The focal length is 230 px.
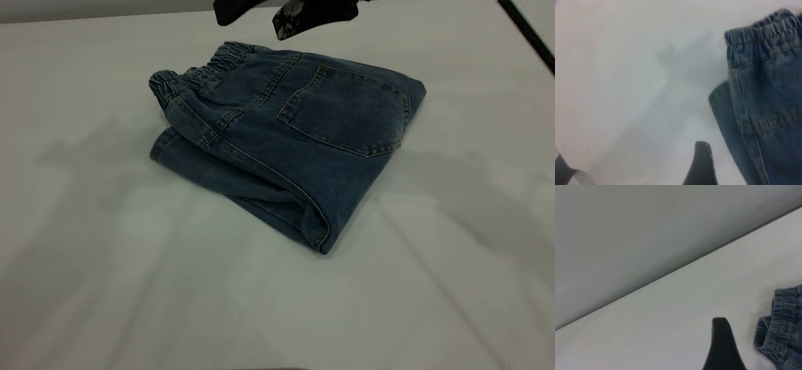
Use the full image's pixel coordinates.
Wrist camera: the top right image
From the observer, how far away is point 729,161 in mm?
314

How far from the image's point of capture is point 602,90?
452 mm

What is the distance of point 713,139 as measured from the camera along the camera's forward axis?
0.329m

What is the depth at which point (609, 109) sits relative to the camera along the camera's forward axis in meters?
0.436
